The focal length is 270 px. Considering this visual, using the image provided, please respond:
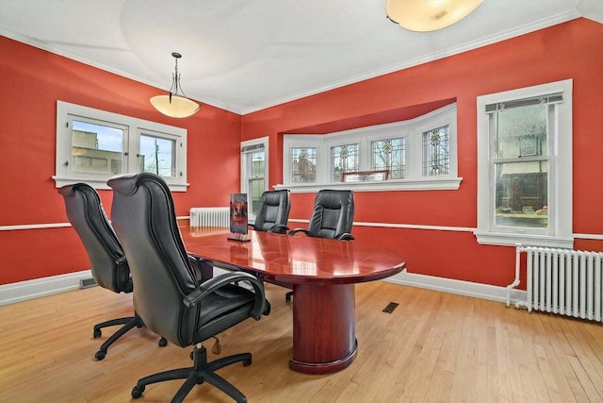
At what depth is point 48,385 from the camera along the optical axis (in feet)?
5.07

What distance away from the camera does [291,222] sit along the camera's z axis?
449 cm

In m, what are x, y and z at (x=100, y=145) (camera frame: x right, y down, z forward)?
(-2.56, -0.71, 3.44)

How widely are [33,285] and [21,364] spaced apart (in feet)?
5.08

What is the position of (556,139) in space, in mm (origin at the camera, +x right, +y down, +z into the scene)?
(2400, -586, 2551)

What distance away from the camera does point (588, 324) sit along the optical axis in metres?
2.27

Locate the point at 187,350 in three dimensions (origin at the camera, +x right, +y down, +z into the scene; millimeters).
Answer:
(-795, 1043, 1897)

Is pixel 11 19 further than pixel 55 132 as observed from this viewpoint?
No

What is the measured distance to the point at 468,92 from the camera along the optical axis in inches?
117

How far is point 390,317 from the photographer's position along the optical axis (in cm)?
242

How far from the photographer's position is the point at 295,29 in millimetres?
2719

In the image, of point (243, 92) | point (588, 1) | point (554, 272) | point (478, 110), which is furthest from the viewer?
point (243, 92)

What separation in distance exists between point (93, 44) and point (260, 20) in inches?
75.8

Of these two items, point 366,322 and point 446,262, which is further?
point 446,262

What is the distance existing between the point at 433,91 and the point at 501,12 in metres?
0.87

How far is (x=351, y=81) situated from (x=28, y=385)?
4.19m

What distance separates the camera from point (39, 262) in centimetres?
294

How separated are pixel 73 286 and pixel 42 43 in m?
2.69

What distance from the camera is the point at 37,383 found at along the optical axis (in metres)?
1.56

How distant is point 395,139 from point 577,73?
6.38ft

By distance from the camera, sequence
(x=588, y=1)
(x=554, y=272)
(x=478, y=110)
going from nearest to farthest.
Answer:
(x=588, y=1) → (x=554, y=272) → (x=478, y=110)

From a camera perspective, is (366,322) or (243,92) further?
(243,92)

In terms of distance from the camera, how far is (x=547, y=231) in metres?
2.62
